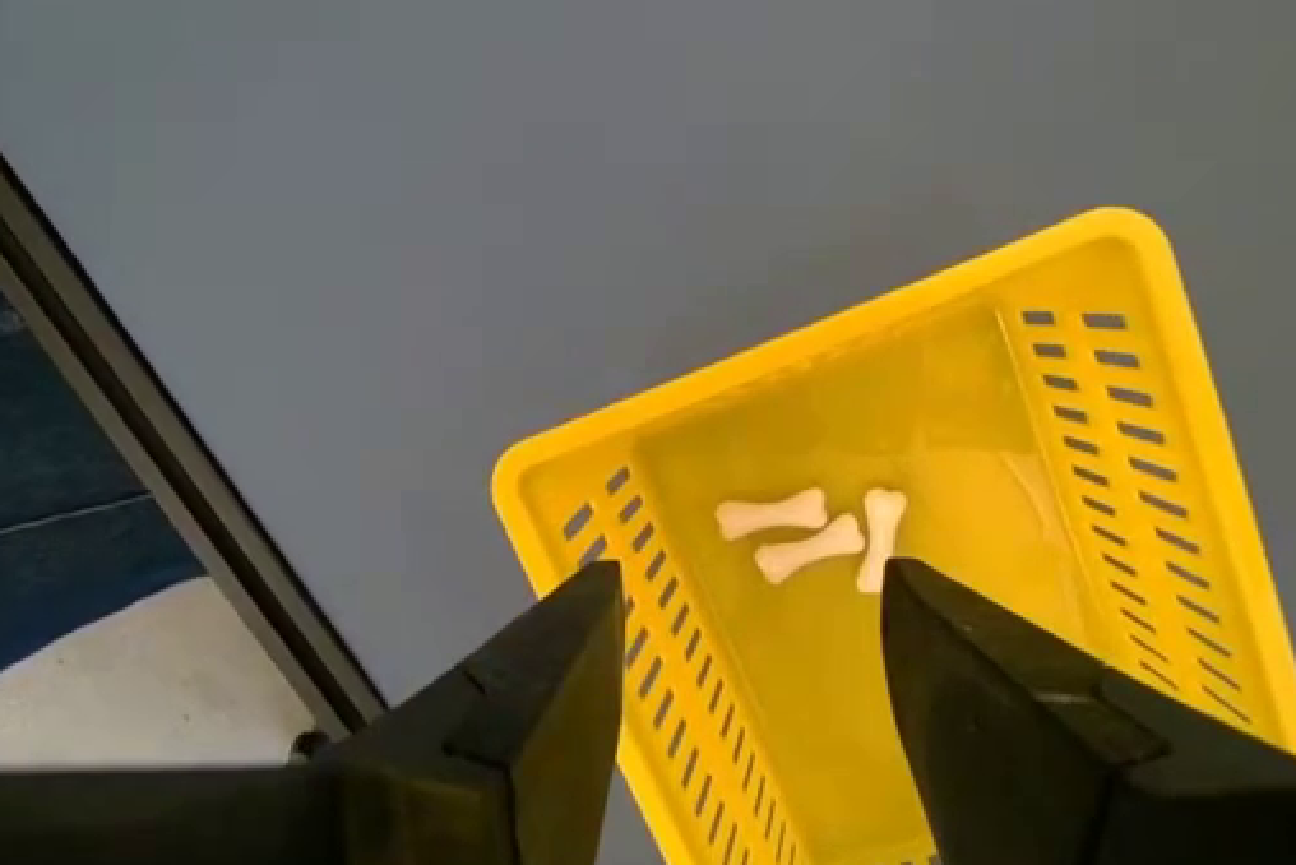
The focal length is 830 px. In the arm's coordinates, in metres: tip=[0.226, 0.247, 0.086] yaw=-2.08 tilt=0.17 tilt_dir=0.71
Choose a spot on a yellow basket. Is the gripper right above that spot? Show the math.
Yellow basket: at (1146, 514)
Spot straight below the gripper: (793, 430)
Error right in the picture: about 0.067 m
Error up in the picture: about -0.005 m
Picture right, in the arm's axes = (cos(yaw), sin(yaw)) = (cos(-2.08), sin(-2.08)) = (-0.487, -0.873)
Picture up, in the arm's axes = (-sin(yaw), cos(yaw)) = (0.873, -0.487)
Move = error right * picture right + error up * picture up = 0.067 * (-0.487, -0.873) + (-0.005) * (0.873, -0.487) = (-0.037, -0.056) m
Target = tip + move = (0.226, 0.247) + (-0.037, -0.056) = (0.189, 0.191) m
Length of the move = sqrt((-0.037)^2 + (-0.056)^2) = 0.067 m
Lined up (within 0.02 m)? 0.067 >= 0.02, so no
